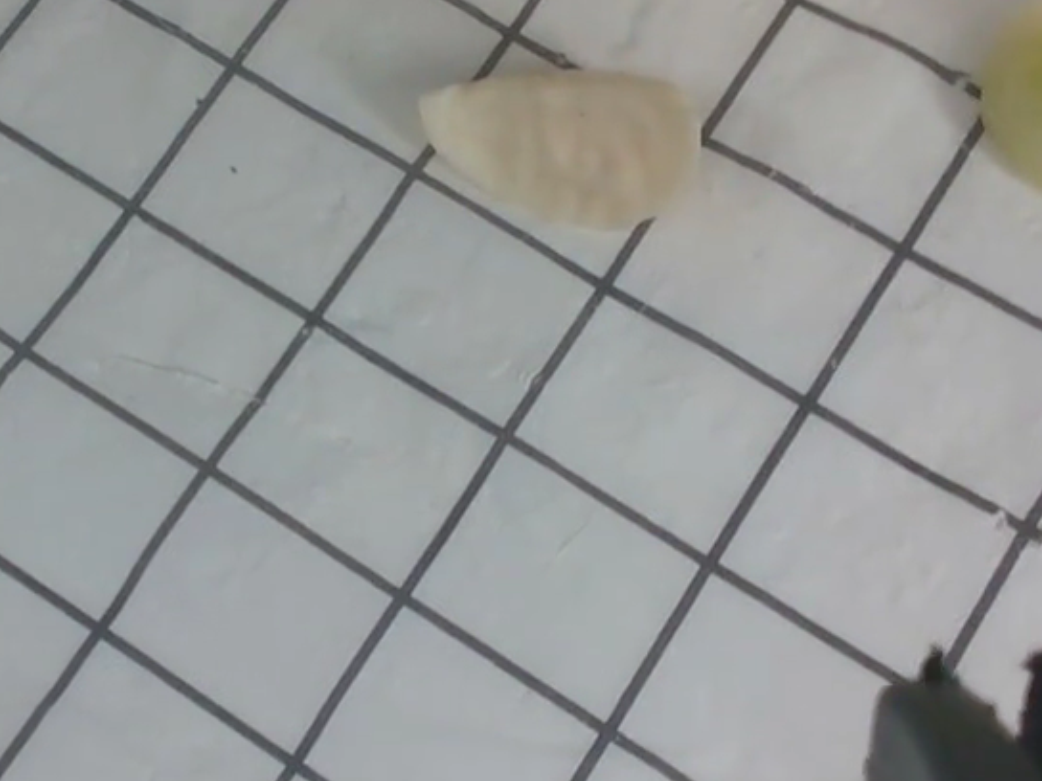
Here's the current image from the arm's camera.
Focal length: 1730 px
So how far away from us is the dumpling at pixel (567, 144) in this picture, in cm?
roughly 35.8 cm
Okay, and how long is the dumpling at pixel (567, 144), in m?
roughly 0.057 m
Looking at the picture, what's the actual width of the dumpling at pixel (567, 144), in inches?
roughly 1.3 in
